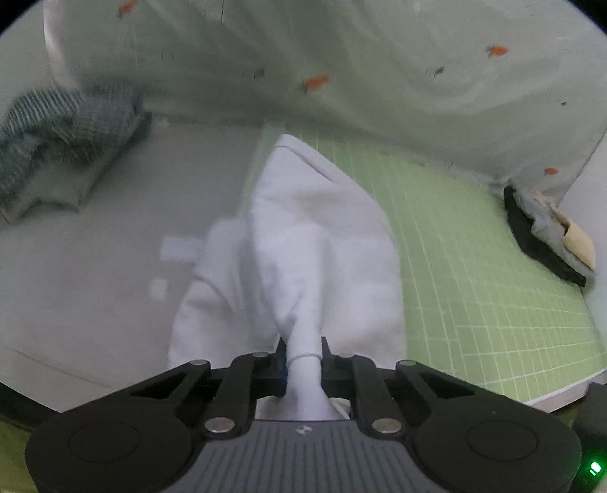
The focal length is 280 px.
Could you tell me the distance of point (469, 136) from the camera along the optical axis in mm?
593

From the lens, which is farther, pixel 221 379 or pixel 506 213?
pixel 506 213

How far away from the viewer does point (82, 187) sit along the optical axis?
0.325 m

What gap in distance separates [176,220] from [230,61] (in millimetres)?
404

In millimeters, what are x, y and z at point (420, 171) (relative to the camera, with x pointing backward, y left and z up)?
(-635, -281, 225)

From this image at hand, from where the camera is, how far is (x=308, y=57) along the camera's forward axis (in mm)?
476

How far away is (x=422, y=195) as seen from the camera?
1.853ft

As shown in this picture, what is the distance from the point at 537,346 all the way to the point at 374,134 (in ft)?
1.952

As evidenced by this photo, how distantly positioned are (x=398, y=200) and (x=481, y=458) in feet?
1.739

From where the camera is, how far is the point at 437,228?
51.0cm

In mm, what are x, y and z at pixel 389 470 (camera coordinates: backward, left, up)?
(-42, -16, -40)

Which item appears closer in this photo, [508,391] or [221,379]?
[221,379]

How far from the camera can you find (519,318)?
0.422 metres

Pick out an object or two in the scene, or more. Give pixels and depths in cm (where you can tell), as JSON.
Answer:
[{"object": "crumpled checked shirt", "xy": [68, 121]}, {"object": "white garment", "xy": [315, 235]}, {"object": "pale carrot-print sheet", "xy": [342, 57], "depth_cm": 47.0}, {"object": "green grid mat", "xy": [474, 266], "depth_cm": 47.5}]

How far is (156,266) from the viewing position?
292 mm

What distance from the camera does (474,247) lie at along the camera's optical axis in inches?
20.10

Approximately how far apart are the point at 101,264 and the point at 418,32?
0.667 metres

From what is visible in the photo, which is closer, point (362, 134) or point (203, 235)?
point (203, 235)
